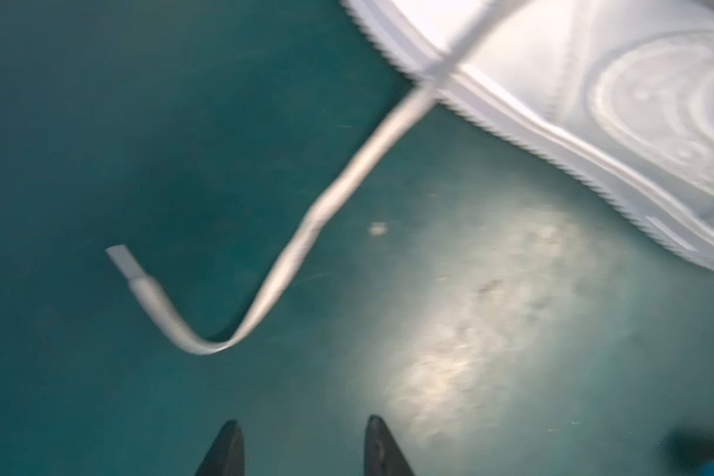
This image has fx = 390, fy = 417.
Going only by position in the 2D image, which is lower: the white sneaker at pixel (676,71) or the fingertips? the fingertips
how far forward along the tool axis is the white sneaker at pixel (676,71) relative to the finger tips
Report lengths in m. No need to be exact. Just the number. 0.06
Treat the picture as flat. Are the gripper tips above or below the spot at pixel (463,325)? below
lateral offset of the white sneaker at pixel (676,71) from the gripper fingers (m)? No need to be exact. right by 0.12
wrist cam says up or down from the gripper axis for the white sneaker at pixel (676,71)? up
